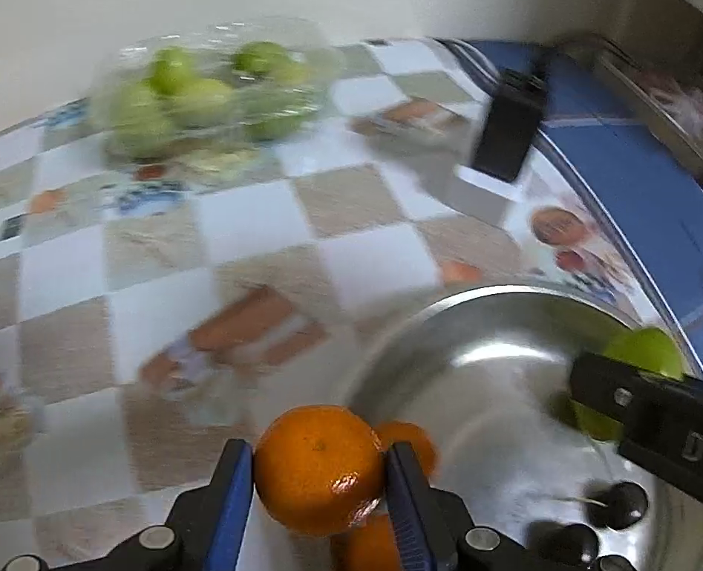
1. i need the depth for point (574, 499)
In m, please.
It's about 0.208 metres away.
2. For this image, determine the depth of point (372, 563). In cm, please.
It's 15.7 centimetres away.
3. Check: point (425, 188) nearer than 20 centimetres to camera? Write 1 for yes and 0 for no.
0
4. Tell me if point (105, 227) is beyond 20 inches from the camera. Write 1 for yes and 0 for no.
0
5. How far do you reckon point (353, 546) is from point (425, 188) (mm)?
It's about 244 millimetres.
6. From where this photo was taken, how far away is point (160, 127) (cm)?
That's 29.5 centimetres.
